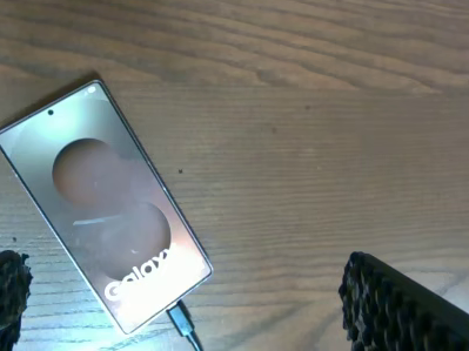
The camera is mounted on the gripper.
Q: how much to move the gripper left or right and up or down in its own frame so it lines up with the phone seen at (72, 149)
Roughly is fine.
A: The gripper should go 77 millimetres to the left and 46 millimetres down.
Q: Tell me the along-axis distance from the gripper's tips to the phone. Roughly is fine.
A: The phone: 156 millimetres.
